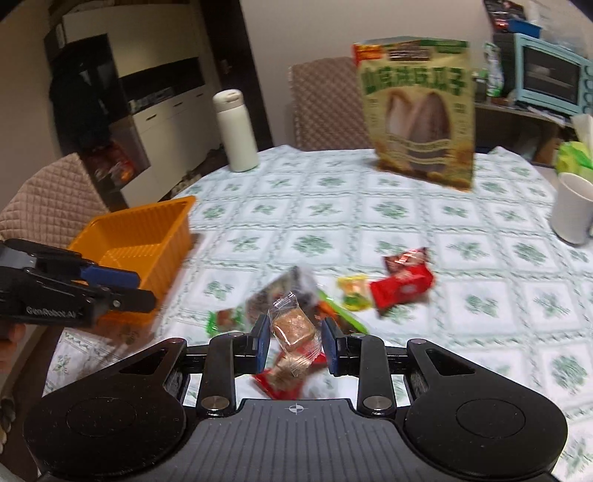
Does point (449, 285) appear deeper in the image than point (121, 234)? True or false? False.
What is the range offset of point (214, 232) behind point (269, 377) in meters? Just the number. 0.220
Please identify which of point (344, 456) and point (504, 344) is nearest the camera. point (344, 456)
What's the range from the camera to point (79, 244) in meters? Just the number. 0.400
